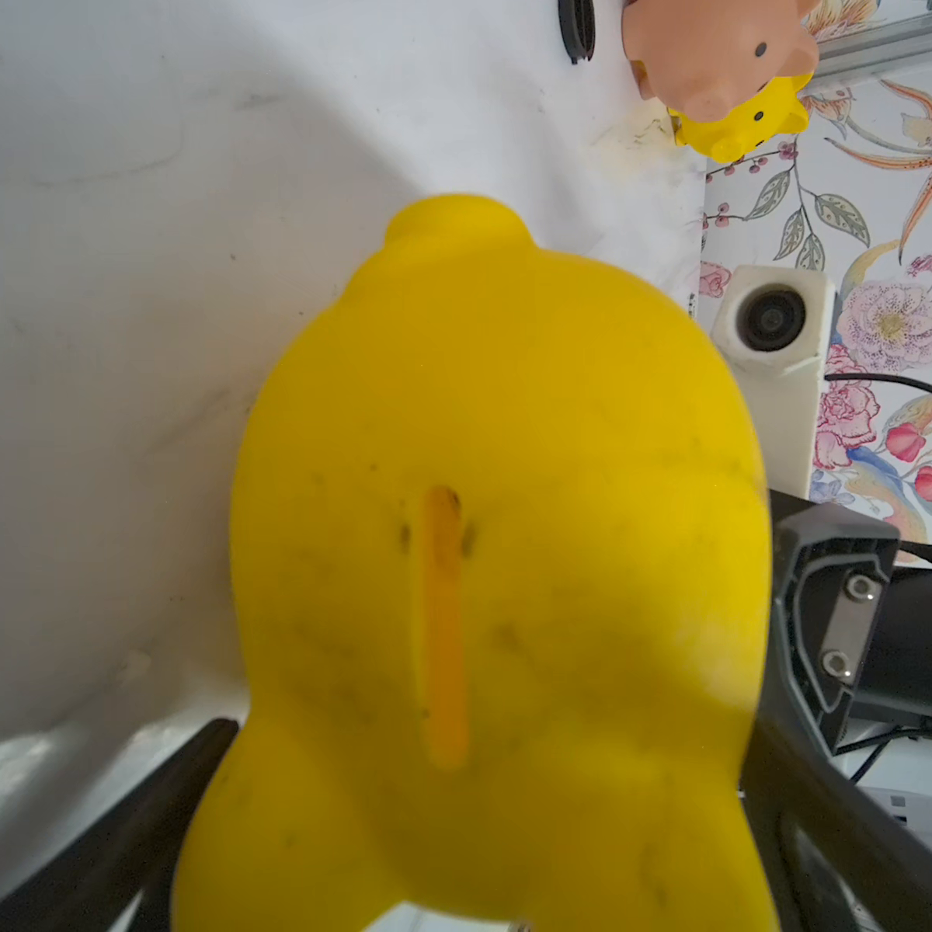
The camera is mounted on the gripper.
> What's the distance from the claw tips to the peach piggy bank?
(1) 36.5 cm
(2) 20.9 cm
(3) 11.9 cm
(1)
